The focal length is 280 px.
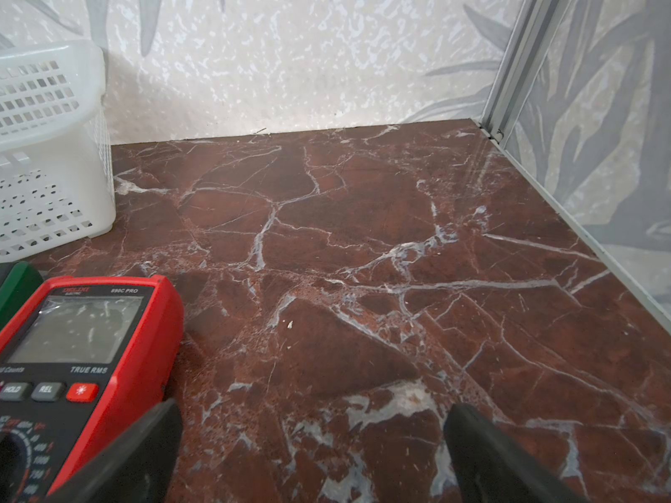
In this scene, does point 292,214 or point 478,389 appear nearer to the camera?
point 478,389

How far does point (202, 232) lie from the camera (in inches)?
10.15

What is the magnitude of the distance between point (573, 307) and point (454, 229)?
3.80 inches

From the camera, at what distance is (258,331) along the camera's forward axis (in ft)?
0.64

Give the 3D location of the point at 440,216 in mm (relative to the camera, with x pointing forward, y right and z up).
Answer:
(277, 98, 31)

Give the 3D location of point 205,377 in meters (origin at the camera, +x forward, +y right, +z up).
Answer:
(0.174, -0.084, -0.075)

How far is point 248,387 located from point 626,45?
1.407 feet

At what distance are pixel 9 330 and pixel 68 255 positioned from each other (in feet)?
0.41

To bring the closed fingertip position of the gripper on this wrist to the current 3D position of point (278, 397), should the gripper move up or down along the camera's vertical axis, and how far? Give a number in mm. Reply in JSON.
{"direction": "down", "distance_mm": 31}

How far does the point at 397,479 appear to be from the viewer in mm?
146

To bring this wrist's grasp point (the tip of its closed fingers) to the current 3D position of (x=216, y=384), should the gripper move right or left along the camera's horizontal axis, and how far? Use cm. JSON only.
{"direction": "left", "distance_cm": 6.7}

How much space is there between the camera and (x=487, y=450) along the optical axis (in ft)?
0.26

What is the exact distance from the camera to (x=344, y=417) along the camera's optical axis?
163 mm

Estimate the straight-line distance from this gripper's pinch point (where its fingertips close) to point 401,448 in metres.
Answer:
0.09

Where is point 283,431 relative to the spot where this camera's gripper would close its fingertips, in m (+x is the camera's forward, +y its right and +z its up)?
(0.062, -0.022, -0.044)

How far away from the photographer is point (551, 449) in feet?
0.52

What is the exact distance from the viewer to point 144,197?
0.29 metres

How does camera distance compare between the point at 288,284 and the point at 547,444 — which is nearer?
the point at 547,444

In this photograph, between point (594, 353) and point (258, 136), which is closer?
point (594, 353)

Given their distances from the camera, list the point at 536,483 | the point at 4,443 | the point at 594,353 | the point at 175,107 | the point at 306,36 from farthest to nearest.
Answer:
the point at 175,107 > the point at 306,36 > the point at 594,353 > the point at 4,443 > the point at 536,483

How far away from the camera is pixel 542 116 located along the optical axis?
38.3 cm

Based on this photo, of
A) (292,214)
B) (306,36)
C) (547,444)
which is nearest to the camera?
(547,444)

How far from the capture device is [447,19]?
0.37 metres

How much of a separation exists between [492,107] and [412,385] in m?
0.41

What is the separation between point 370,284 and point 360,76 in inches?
11.84

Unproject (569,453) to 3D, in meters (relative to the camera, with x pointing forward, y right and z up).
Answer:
(0.157, 0.120, -0.098)

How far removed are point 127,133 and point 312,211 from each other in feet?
1.09
